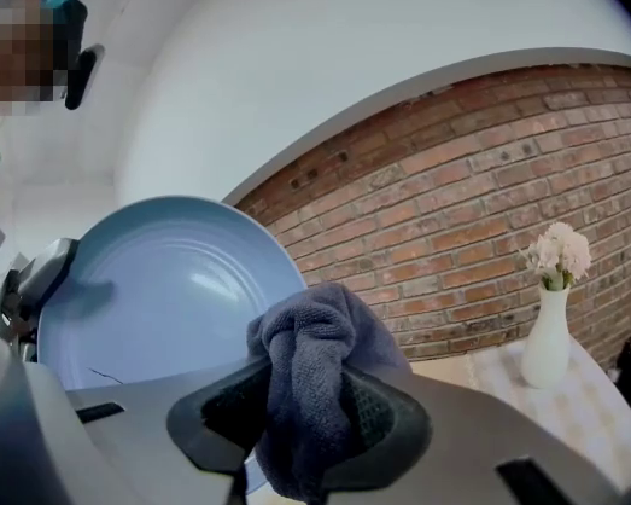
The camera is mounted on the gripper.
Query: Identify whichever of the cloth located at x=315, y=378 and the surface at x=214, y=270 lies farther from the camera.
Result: The surface at x=214, y=270.
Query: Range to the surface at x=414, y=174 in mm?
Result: ~515 mm.
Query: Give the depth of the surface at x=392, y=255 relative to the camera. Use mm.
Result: ~589 mm.
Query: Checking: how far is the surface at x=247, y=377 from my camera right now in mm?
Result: ~68 mm.
